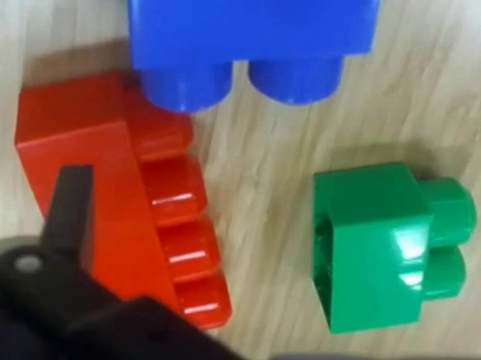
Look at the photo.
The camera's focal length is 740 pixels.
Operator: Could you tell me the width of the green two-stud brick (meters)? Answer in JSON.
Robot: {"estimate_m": 0.064}
